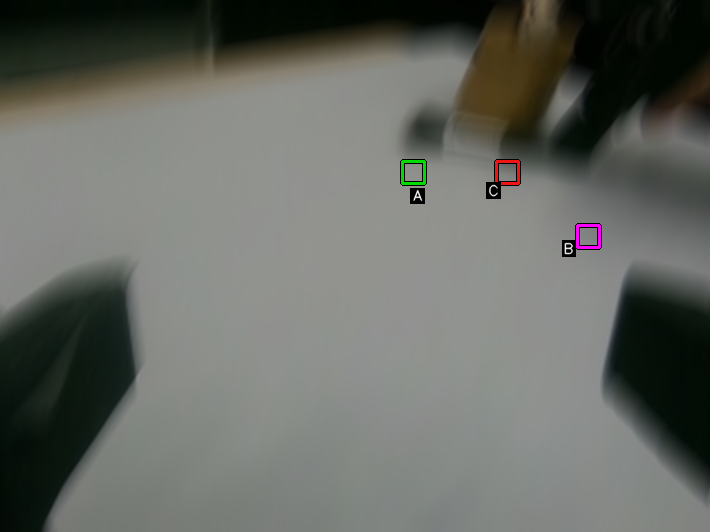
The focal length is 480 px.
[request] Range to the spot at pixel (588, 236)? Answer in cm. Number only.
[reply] 31.8
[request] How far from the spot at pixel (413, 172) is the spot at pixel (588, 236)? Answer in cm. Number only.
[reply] 12.3
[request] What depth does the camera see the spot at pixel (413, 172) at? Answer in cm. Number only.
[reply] 35.2
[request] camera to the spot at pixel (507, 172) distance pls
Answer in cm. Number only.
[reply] 37.2
